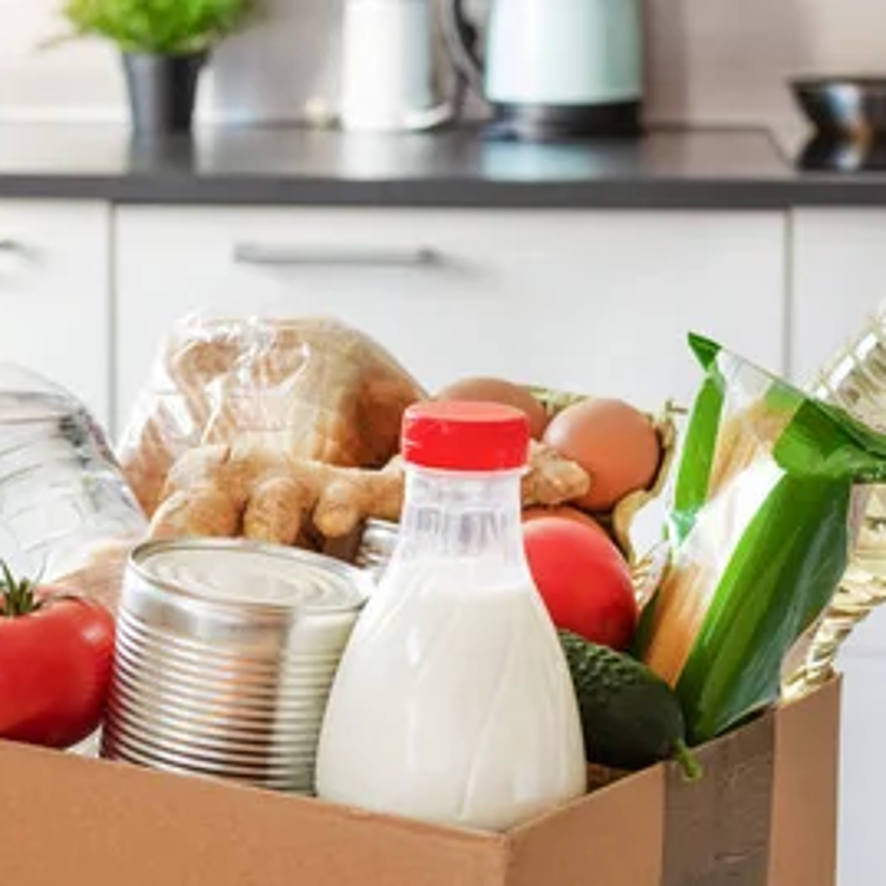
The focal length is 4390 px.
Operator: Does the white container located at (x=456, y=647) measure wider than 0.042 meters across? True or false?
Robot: True
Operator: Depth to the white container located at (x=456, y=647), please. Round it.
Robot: 1.4 meters
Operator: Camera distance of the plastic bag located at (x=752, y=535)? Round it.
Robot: 1.5 meters
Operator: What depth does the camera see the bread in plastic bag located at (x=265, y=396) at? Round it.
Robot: 1.7 meters
